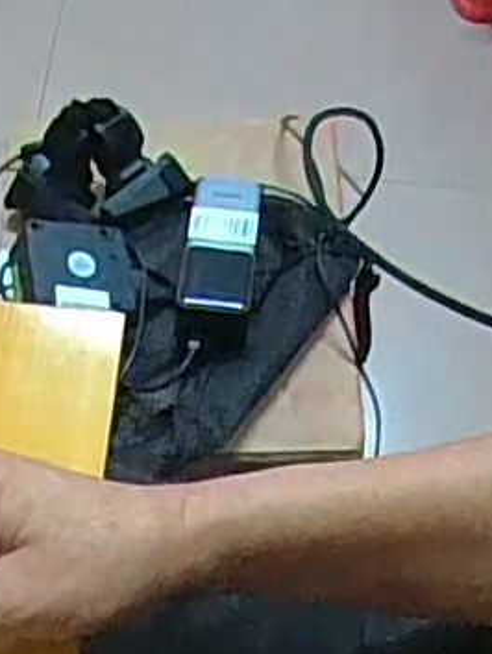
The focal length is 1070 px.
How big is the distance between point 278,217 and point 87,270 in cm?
15.8

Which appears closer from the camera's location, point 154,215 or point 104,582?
point 104,582

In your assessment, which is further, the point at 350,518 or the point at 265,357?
the point at 265,357

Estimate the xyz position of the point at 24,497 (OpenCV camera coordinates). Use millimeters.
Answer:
(-81, 63, 390)

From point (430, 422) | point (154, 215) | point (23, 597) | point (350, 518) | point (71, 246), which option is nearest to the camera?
point (23, 597)

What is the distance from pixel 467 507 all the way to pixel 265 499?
0.262 ft

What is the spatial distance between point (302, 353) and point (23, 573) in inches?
18.80

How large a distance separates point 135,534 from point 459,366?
2.163ft

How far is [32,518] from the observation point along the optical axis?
387mm

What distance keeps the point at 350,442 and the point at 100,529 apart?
44.9 centimetres

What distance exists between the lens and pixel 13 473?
0.394 m

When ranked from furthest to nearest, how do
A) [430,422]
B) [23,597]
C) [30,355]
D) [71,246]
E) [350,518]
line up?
[430,422] → [71,246] → [30,355] → [350,518] → [23,597]

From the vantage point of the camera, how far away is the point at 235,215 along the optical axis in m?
0.842

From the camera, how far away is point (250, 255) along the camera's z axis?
2.737ft

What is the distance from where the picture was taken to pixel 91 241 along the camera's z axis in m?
0.812

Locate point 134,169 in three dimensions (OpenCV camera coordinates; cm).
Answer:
(-9.2, -13.0, 89.0)

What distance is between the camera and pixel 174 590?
405 millimetres

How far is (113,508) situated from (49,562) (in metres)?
0.031

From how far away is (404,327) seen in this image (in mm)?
965

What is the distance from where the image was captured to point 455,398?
103.6 cm

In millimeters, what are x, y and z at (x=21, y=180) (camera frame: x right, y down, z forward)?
(-185, -120, 885)

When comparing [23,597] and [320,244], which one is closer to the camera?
[23,597]

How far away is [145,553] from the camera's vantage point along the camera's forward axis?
393mm
